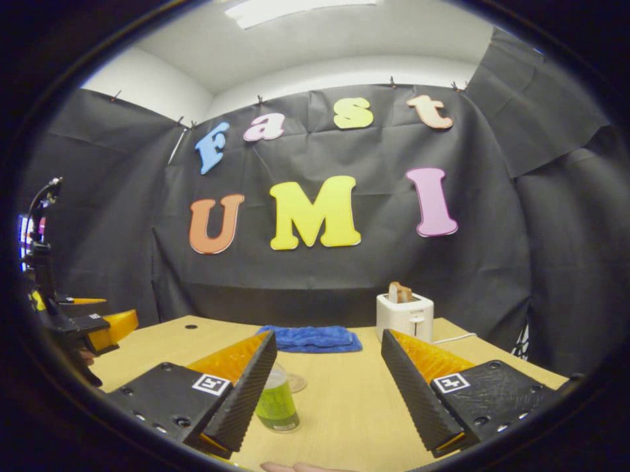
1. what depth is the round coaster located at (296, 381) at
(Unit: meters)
0.347 meters.
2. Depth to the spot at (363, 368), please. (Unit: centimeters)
The spot at (363, 368) sits about 39.6 centimeters away.
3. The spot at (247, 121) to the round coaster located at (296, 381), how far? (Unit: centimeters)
Best guess: 143.4 centimeters.
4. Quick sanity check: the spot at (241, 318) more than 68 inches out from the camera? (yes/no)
No
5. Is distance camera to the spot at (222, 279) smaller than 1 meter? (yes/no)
Yes
